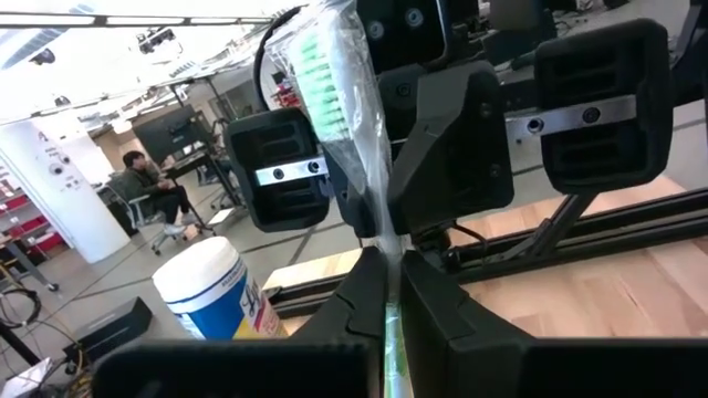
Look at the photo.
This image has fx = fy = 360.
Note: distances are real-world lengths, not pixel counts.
The direct distance between the point at <283, 131> and the point at <534, 320> works out to 38.2 cm.
The point at <553, 52> appears at a camera distance of 14.7 cm.
In this photo, of the point at <419, 372> and the point at <591, 143>, the more distant one is the point at <591, 143>.
The estimated depth of the point at <534, 320> from the camera is 41.7 cm.
The range from the camera to the point at <283, 131> is 18.2 cm.
Taking depth into account, the point at <39, 190> and the point at <535, 111> are 521.4 cm apart.
